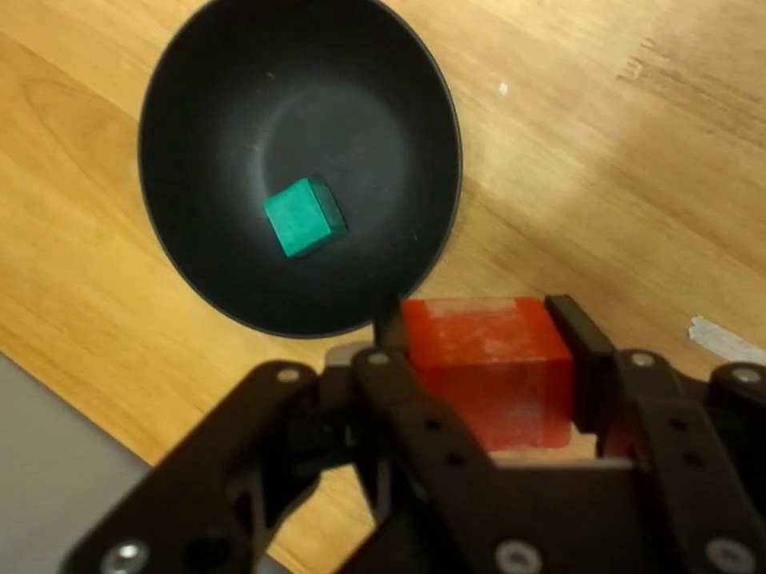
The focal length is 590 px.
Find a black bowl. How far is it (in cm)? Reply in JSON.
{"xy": [363, 143], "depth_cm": 33.6}
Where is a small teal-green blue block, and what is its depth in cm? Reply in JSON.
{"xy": [301, 217], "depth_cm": 32.8}
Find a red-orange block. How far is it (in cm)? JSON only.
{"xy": [491, 351], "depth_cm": 14.1}
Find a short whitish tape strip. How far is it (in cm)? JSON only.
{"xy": [729, 342], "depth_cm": 30.1}
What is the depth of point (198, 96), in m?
0.315
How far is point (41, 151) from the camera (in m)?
0.408
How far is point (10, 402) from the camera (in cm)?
42.2
